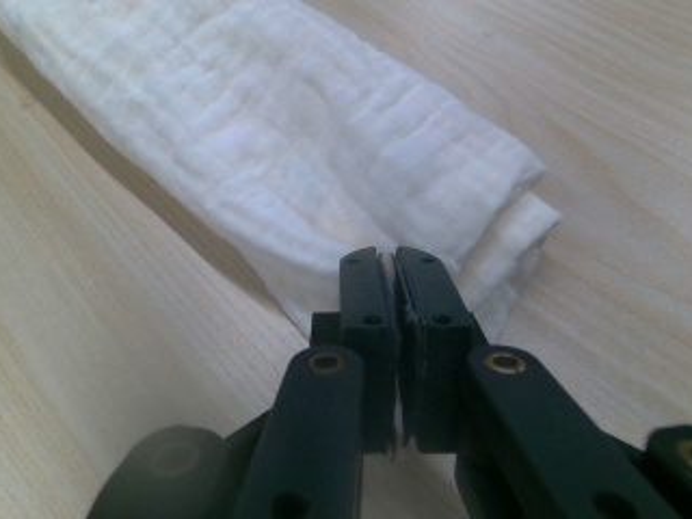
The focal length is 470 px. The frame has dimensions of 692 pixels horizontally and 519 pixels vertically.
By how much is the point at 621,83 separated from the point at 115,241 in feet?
0.529

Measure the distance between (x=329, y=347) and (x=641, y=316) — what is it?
83 millimetres

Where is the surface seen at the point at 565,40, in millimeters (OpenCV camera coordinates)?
(75, -74, 158)

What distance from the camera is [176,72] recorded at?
0.156m

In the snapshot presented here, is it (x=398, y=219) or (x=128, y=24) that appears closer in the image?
(x=398, y=219)

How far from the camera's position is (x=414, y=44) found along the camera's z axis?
0.162 m

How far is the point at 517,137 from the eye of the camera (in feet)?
0.461

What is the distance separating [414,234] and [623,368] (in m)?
0.057

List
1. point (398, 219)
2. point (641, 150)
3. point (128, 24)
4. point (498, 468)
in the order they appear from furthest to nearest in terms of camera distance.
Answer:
point (128, 24)
point (641, 150)
point (398, 219)
point (498, 468)

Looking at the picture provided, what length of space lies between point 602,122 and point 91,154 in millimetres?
158

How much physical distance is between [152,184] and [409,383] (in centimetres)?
10.0

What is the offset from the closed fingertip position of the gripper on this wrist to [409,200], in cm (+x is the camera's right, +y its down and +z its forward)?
(0.7, -2.1, 0.0)

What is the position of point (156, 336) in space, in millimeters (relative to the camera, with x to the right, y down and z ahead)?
(-48, 19, 119)

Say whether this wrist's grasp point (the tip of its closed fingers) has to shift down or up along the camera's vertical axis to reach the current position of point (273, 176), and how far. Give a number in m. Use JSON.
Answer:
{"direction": "up", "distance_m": 0.029}

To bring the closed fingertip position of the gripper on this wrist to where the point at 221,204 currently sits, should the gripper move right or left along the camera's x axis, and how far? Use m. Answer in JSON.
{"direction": "left", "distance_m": 0.040}

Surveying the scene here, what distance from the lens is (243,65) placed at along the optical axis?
0.506 feet

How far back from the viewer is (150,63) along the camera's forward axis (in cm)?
15.8

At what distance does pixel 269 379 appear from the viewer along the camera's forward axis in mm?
111

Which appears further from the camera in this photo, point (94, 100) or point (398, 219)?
point (94, 100)

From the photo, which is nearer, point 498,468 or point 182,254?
point 498,468

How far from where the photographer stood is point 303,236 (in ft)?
0.355

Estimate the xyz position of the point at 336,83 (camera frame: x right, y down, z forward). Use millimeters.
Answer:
(-3, -53, 141)

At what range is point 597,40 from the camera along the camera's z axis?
15.7cm

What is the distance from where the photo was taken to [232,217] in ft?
0.384

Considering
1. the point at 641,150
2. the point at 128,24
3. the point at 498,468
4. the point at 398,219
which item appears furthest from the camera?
the point at 128,24

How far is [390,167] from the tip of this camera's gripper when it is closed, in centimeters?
3.0
